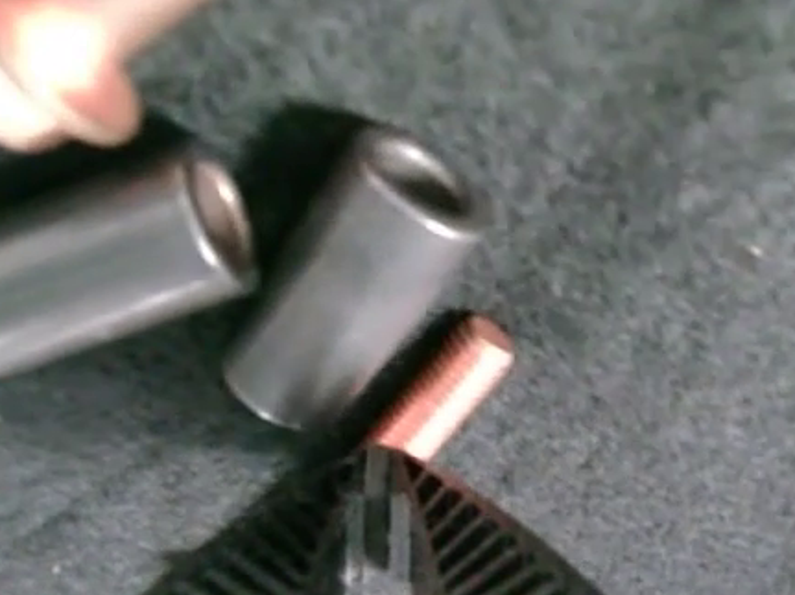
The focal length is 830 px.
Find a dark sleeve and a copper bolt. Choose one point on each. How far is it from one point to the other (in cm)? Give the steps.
Dark sleeve: at (349, 282), depth ≈ 9.1 cm
Copper bolt: at (447, 389), depth ≈ 11.3 cm
Difference in the image plane ≈ 1.6 cm
Depth difference = 11.3 - 9.1 = 2.2 cm
Total distance = √(difference in the image plane² + depth difference²) = √(1.6² + 2.2²) = 2.7 cm
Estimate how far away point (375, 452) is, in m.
0.119
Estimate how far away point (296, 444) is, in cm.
12.1
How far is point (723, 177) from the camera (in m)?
0.097
